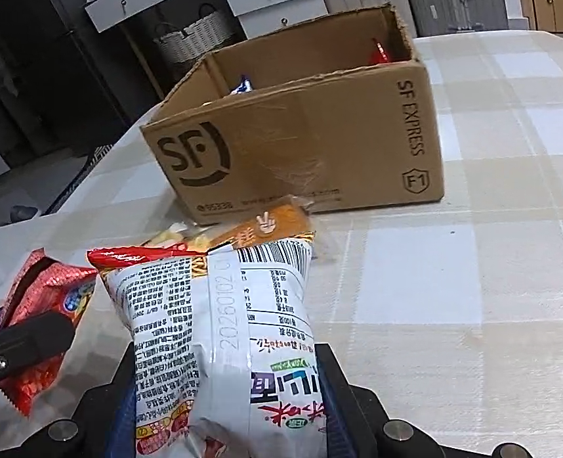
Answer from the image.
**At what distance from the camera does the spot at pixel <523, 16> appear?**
Around 156.0 centimeters

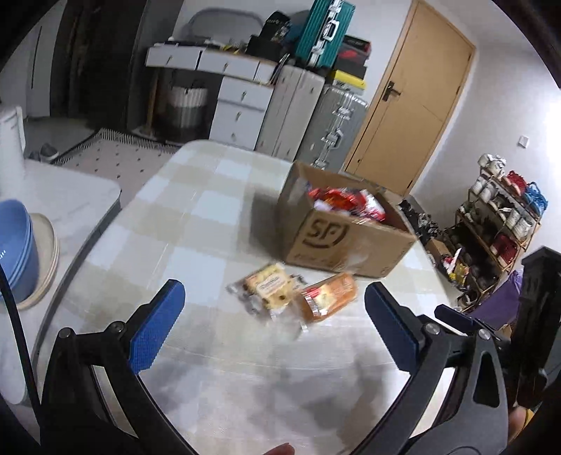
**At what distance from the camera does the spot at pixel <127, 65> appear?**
Around 115.3 centimeters

